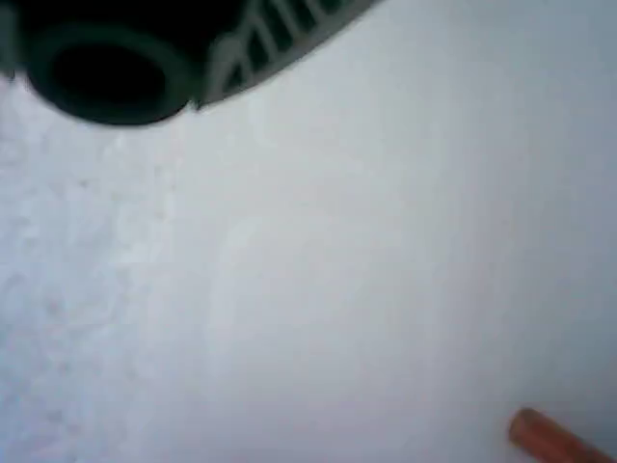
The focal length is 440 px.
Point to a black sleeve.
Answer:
(106, 72)

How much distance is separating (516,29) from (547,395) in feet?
0.68

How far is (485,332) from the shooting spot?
0.25 metres

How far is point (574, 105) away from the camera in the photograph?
221 millimetres

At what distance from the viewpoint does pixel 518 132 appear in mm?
225

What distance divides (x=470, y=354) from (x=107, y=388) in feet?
0.73

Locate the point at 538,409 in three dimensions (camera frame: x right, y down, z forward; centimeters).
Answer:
(14.2, 11.2, 26.5)

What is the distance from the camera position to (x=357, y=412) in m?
0.27

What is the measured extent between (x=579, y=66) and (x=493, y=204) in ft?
0.26

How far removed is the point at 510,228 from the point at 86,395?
273 millimetres

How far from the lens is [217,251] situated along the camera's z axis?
0.25 metres

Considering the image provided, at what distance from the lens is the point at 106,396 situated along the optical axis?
0.28 m

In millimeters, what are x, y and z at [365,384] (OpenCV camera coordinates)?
(38, 97, 266)

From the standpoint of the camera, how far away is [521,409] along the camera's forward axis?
0.27 metres

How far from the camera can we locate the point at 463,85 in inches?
8.69
